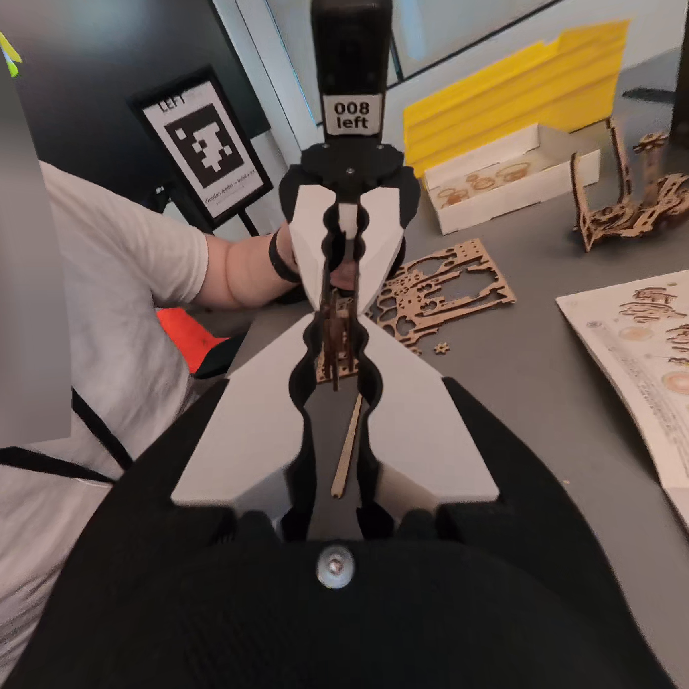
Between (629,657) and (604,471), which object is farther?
(604,471)

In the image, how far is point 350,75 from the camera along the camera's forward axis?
0.20 meters

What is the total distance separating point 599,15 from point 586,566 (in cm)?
322.5

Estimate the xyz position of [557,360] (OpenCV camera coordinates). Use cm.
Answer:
(14.2, 1.0, 21.6)

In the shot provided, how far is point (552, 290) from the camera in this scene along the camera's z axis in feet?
0.87

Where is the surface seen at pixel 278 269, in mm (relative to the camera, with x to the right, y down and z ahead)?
(-79, -90, 385)

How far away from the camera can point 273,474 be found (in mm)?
68

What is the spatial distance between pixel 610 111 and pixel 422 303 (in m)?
0.43

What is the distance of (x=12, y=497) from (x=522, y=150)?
69.8cm

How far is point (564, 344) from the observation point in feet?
0.73

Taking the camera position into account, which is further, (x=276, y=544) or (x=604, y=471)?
(x=604, y=471)

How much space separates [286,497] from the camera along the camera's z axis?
72mm

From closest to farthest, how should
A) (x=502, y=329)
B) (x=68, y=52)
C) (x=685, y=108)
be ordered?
(x=502, y=329) → (x=685, y=108) → (x=68, y=52)

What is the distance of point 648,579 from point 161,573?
0.18 meters

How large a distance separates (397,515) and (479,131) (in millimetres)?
574

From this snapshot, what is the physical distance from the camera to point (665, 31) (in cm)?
200.0

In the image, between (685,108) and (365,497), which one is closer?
(365,497)

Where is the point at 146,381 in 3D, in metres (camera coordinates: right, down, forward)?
(-0.211, 0.039, 0.344)

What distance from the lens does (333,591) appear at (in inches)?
1.89

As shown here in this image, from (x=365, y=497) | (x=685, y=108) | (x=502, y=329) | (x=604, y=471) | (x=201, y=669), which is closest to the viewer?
(x=201, y=669)

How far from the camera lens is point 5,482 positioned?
0.23 meters

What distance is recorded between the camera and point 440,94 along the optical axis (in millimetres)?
604

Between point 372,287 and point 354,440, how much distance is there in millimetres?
121
